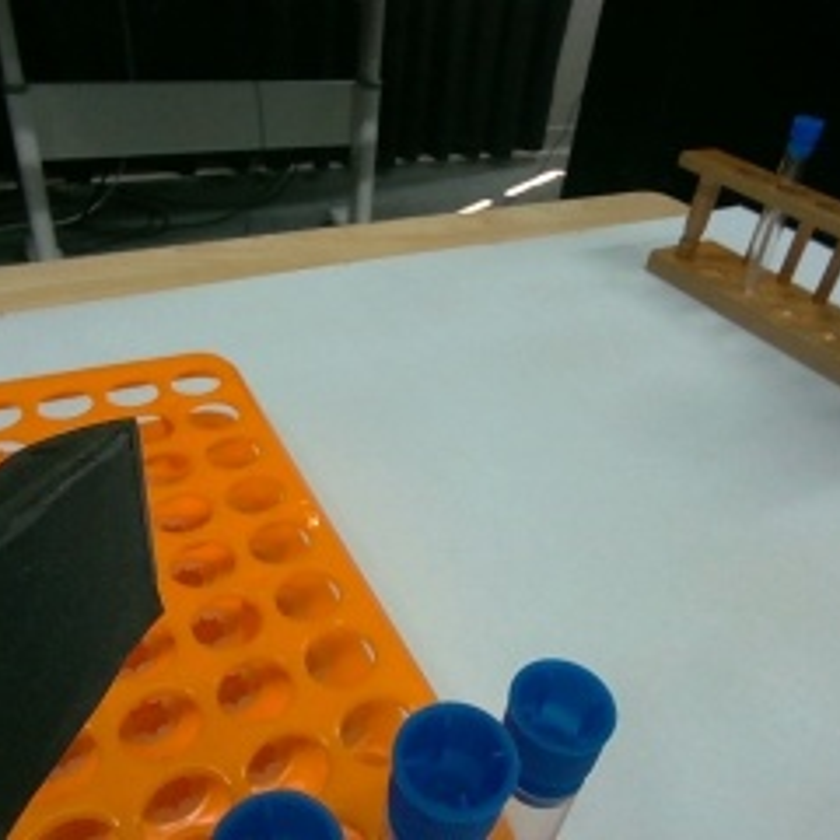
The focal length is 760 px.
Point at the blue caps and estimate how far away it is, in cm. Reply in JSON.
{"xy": [481, 750], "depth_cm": 10.3}
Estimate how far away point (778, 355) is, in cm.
46.8
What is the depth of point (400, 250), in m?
0.568
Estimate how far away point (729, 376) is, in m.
0.442
